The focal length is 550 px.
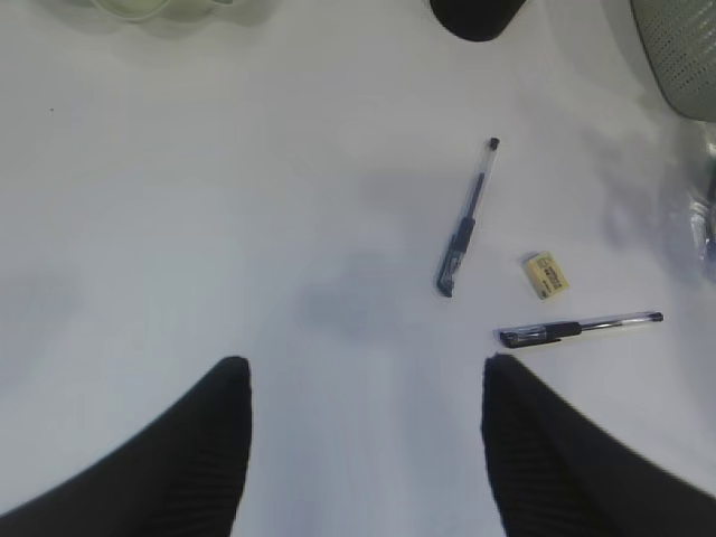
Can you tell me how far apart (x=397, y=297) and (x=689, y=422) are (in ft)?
0.83

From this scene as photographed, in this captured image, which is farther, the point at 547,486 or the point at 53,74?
the point at 53,74

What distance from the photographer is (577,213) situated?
47.1cm

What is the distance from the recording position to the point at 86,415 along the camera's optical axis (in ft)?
1.05

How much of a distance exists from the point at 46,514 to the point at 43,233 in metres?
0.33

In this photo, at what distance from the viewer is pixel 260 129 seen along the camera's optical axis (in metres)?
0.41

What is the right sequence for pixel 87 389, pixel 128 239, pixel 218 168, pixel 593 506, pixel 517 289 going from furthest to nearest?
pixel 517 289 → pixel 218 168 → pixel 128 239 → pixel 87 389 → pixel 593 506

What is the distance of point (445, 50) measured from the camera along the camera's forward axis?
1.607 feet

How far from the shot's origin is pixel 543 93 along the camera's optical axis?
0.51 metres

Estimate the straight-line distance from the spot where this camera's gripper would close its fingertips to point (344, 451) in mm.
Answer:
253

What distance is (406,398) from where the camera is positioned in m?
0.38

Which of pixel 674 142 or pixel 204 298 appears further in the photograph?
pixel 674 142

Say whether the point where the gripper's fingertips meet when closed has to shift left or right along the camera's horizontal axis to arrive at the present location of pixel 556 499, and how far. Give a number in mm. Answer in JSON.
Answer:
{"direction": "right", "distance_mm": 26}

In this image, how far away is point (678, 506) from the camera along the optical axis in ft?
0.22

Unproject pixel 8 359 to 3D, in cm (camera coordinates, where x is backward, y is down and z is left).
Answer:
(-31.9, 6.3, 20.1)

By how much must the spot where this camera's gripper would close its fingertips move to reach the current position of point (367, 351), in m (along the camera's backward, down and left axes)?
(-0.259, 0.039, -0.004)

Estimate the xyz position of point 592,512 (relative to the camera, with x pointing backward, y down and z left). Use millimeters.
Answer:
(-68, 32, -29)

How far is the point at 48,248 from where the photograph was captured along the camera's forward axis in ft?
1.13

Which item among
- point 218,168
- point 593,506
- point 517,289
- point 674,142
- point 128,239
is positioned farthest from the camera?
point 674,142

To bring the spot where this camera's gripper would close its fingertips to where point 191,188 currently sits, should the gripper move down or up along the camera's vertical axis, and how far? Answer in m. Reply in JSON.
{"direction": "up", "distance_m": 0.074}

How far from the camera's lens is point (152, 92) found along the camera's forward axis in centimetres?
39.9

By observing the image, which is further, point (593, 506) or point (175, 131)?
point (175, 131)

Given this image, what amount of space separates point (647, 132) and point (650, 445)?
0.936 feet

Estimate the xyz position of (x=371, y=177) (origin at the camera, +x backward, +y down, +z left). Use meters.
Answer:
(-0.427, -0.056, -0.010)

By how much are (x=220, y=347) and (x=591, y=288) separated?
0.968 ft

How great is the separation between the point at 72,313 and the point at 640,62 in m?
0.55

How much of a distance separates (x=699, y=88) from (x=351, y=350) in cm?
40.9
